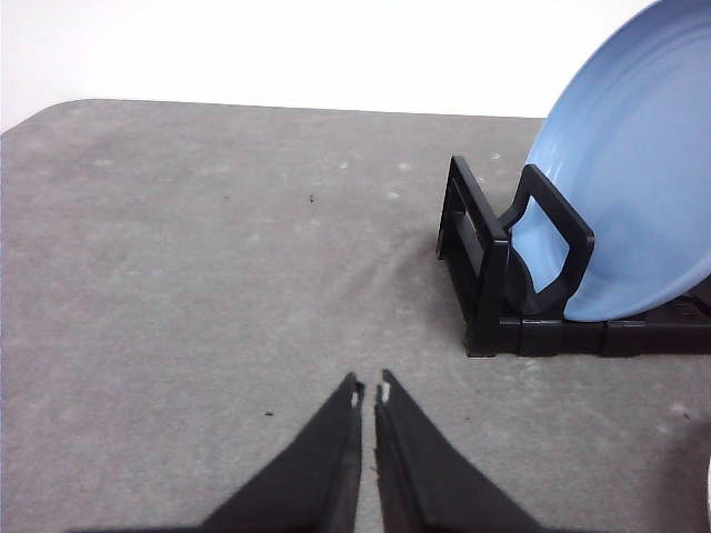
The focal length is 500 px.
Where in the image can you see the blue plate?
(639, 167)

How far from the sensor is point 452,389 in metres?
0.278

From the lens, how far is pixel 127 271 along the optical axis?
356 mm

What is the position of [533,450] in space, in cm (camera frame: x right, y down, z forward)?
(8.0, 9.0, 24.7)

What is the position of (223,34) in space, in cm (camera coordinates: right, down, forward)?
(-18.7, -29.6, 65.0)

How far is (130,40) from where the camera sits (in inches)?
25.61

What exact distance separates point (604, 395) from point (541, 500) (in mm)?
83

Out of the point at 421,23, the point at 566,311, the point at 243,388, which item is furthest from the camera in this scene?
the point at 421,23

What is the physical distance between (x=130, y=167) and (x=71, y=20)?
28.2 cm

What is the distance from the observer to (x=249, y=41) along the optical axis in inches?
25.77

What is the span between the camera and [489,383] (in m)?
0.282

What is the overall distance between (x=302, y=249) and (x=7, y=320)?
0.635ft

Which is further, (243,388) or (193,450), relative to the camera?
(243,388)

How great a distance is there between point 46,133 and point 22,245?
0.263 m

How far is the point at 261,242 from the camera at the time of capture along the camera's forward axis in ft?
1.304

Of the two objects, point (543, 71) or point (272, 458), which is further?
point (543, 71)

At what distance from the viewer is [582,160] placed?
372 millimetres

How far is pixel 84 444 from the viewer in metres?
0.237
